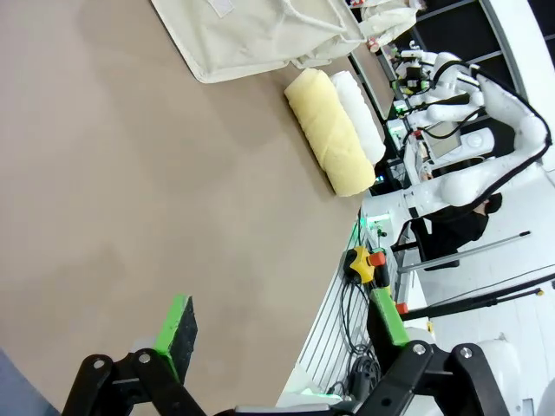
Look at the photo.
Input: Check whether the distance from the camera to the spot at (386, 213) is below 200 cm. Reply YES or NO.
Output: YES
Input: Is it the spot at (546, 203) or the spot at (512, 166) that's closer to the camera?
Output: the spot at (512, 166)
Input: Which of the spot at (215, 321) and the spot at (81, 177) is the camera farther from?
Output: the spot at (215, 321)
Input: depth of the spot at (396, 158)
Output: 195.2 cm
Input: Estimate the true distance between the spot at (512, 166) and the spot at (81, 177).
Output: 102.2 cm
